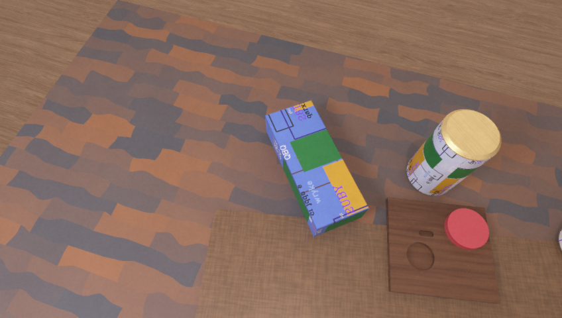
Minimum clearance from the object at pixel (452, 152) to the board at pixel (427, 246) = 0.5 inches
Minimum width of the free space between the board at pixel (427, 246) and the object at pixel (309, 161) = 1.3 inches
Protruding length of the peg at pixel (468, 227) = 0.4 inches
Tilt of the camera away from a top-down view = 26 degrees
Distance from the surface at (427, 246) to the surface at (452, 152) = 5.2 inches
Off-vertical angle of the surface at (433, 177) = 0 degrees
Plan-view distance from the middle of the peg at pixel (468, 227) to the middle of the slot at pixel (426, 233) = 2.0 inches
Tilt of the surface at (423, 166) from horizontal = 90 degrees
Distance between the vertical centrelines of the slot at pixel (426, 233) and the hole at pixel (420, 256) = 1.2 inches
